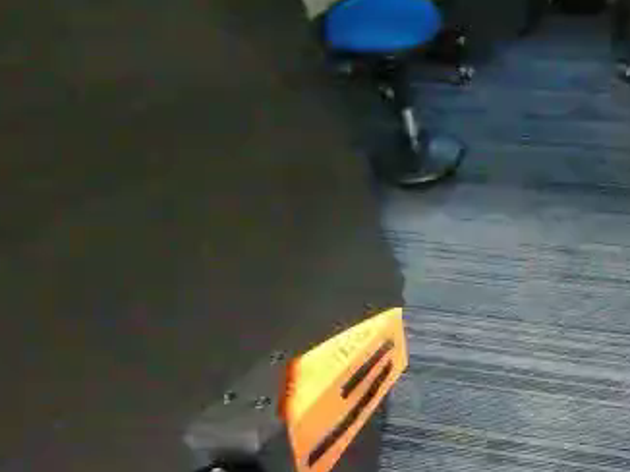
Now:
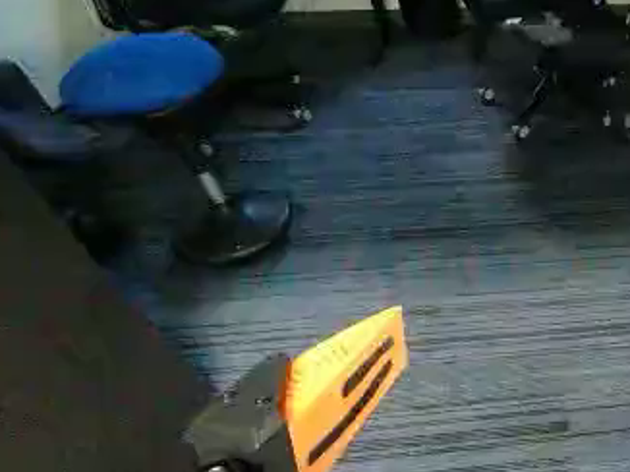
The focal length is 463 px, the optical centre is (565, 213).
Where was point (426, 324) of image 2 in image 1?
[567, 261]
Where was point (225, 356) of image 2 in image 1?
[410, 257]
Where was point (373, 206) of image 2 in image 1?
[525, 157]
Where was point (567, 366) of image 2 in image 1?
out of view
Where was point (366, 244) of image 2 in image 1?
[519, 188]
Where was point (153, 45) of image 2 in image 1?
[393, 0]
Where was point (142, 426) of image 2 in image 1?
[375, 289]
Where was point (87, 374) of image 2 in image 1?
[355, 240]
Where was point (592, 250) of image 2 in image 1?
out of view
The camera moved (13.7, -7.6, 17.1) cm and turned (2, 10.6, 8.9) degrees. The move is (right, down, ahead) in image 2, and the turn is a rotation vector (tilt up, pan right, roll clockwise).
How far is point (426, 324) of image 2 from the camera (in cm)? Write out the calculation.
Match in image 1: (567, 261)
Lens distortion: small
Without the rotation = (567, 261) rotated by (-2, -10.6, -8.9) degrees = (489, 284)
Parallax in x = 489 - 426 = 63 px
Pixels from centre = 489 - 565 = -76 px
Depth = (focal length · move right - pixels from centre · move ahead) / parallax = (463 · 13.7 - (-76) · 17.1) / 63 = (6343.1 - (-1299.6)) / 63 = 7642.7 / 63 = 121.3 cm
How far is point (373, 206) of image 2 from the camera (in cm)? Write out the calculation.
Match in image 1: (525, 157)
Lens distortion: small
Without the rotation = (525, 157) rotated by (-2, -10.6, -8.9) degrees = (430, 185)
Parallax in x = 430 - 373 = 57 px
Pixels from centre = 430 - 565 = -135 px
Depth = (focal length · move right - pixels from centre · move ahead) / parallax = (463 · 13.7 - (-135) · 17.1) / 57 = (6343.1 - (-2308.5)) / 57 = 8651.6 / 57 = 151.8 cm
